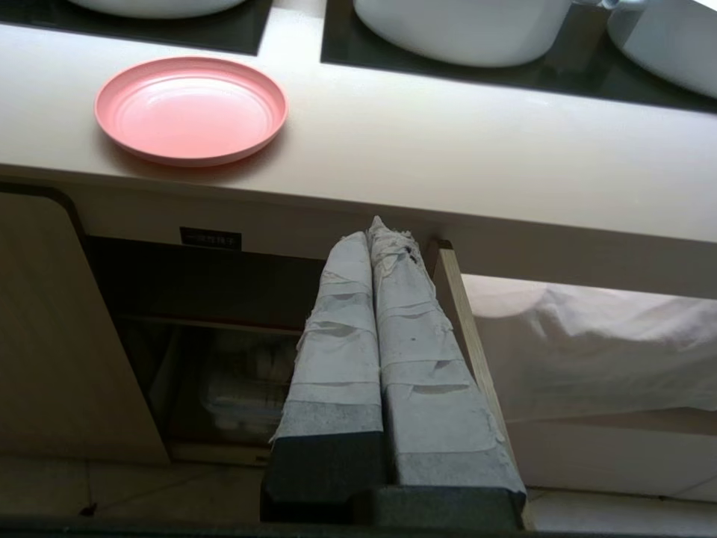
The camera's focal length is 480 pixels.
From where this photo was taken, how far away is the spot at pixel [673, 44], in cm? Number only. 68.6
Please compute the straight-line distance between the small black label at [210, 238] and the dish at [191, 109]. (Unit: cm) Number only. 14.2
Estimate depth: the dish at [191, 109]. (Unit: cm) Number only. 51.0
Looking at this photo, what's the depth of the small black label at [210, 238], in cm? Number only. 51.6
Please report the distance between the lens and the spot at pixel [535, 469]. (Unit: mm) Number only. 1126
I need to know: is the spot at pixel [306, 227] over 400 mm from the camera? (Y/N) Y
